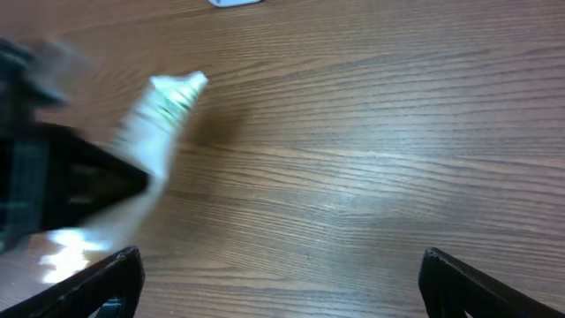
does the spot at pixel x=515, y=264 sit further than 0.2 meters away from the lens Yep
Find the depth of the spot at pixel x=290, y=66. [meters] I'd say 0.389 meters.
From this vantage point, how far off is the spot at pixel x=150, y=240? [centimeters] The depth is 43.2 centimeters.
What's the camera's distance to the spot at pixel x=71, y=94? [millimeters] Estimated at 529 millimeters.
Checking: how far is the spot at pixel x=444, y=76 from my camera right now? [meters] Somewhere near 0.323 meters.
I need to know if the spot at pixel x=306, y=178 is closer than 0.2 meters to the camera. Nope
